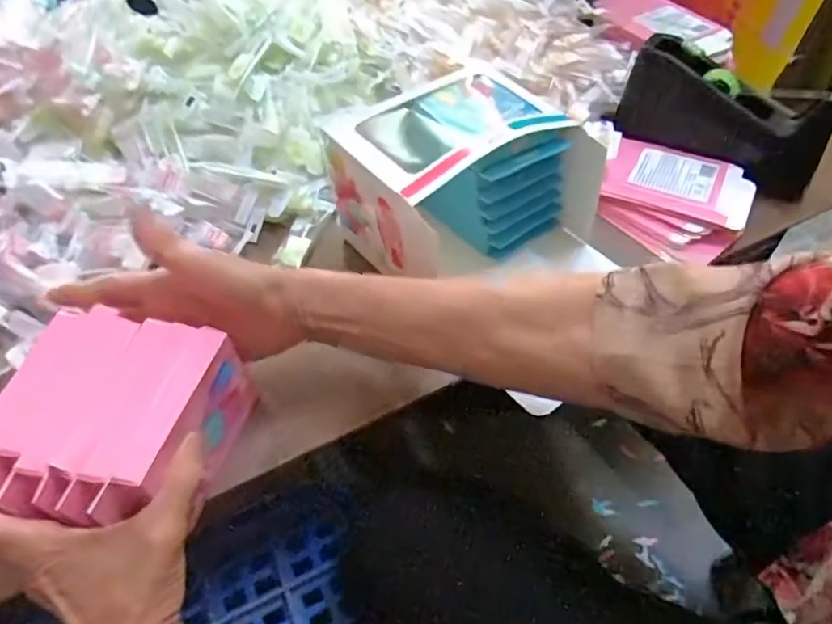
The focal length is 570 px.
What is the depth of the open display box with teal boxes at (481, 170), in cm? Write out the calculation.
Opposite edges: (327, 163), (605, 163)
Actual size ≈ 23.6 cm
Size in pixels = 605 − 327 = 278 px
Distance from the camera = focal length × actual size ÷ size in pixels = 570 × 23.6 ÷ 278 = 48.4 cm
